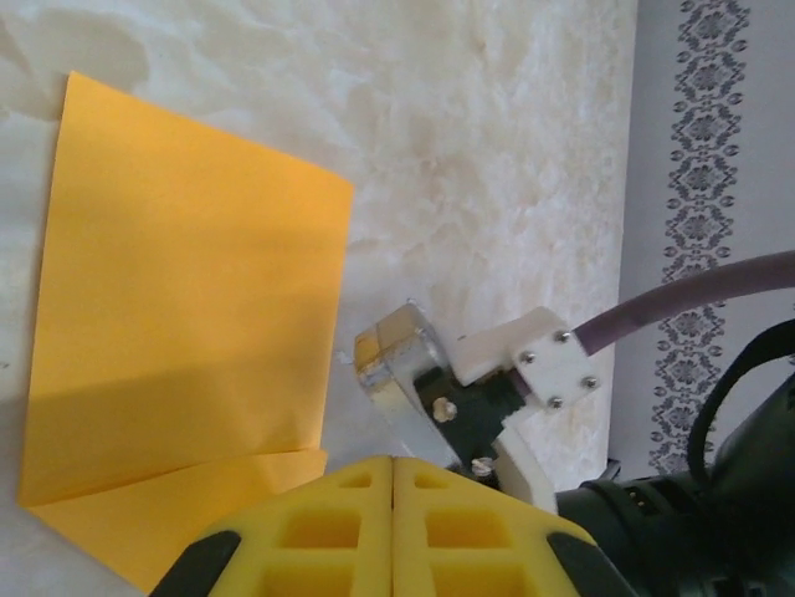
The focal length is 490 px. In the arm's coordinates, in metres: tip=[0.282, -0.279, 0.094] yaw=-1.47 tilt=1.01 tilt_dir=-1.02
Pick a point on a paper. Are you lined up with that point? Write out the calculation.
Paper: at (191, 268)
Where the gripper would land, going straight down: (165, 409)
Offset right in the image ≈ 0.009 m
Offset up in the image ≈ 0.040 m
Image right, in the arm's axes = (cos(yaw), sin(yaw)) = (cos(-1.47), sin(-1.47)) = (0.101, -0.995)
Image up, in the arm's axes = (-sin(yaw), cos(yaw)) = (0.995, 0.101)
Move = offset right · image right + offset up · image up = 0.009 · (0.101, -0.995) + 0.040 · (0.995, 0.101) = (0.041, -0.005) m
Goal = tip + move = (0.282, -0.279) + (0.041, -0.005) = (0.323, -0.284) m
Distance to move = √(0.041² + (-0.005)²) = 0.041 m
Lined up (within 0.02 m)? 0.041 ≥ 0.02, so no
